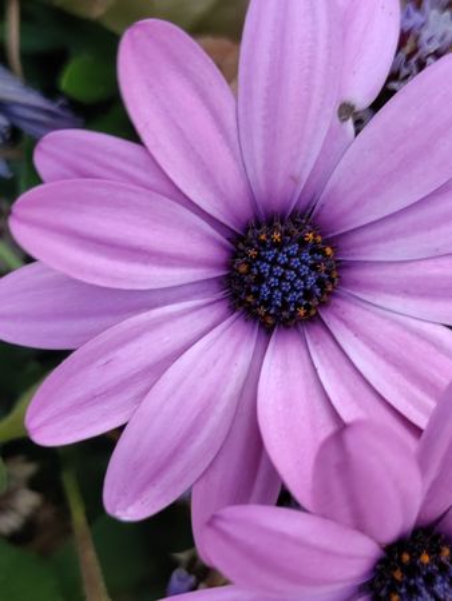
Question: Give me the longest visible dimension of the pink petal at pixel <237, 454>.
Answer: 3.0 cm

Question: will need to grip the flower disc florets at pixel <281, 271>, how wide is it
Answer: 1.4 cm

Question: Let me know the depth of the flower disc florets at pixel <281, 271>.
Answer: 20.7 cm

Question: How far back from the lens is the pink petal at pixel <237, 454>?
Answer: 19.8 cm

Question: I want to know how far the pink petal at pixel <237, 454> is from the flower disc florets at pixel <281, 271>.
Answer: 2.6 cm

